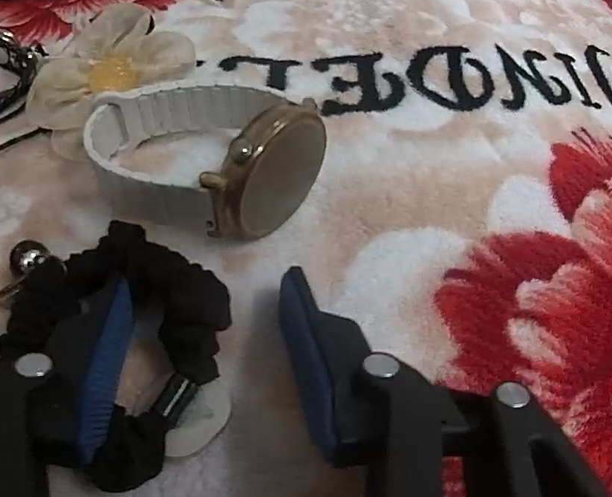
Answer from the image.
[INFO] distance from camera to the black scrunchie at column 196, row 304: 11 cm
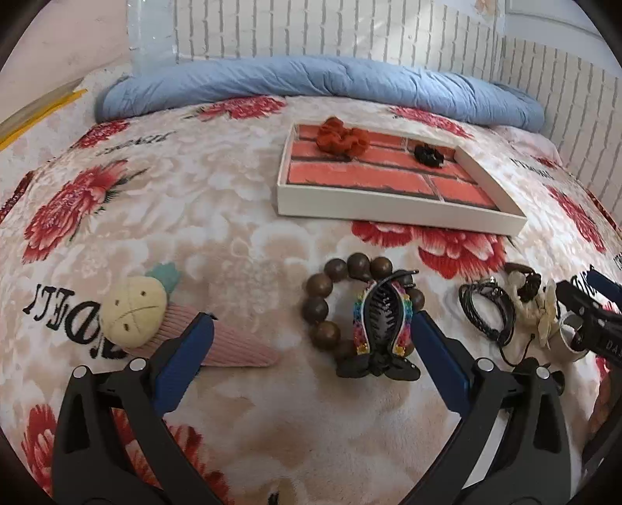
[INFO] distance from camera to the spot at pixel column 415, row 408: 12 cm
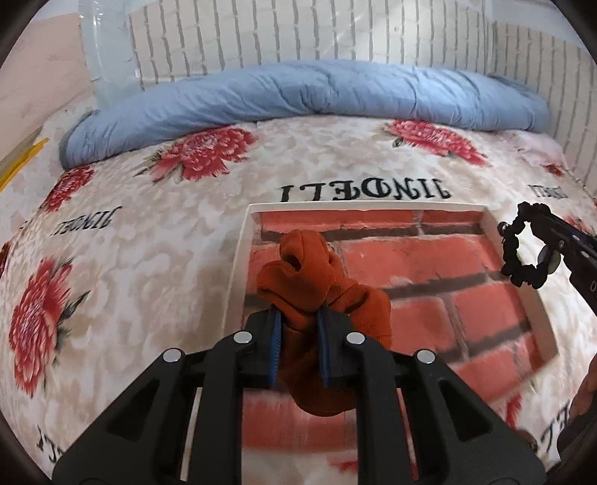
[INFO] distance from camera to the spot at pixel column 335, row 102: 53 cm
